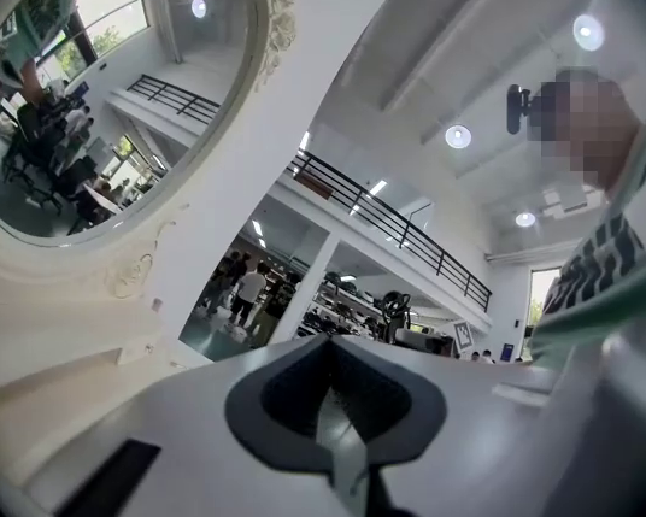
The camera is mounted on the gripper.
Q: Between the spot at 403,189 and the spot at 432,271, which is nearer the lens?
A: The spot at 432,271.
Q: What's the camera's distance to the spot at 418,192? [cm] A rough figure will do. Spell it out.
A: Four hundred twenty-six centimetres.
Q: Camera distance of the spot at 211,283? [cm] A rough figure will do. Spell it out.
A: Three hundred fifty-two centimetres.
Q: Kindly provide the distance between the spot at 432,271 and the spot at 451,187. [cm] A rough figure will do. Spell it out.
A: Two hundred sixty centimetres.
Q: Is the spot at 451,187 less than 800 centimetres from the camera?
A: Yes.
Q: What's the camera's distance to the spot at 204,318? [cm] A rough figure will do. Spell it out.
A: Three hundred forty centimetres.
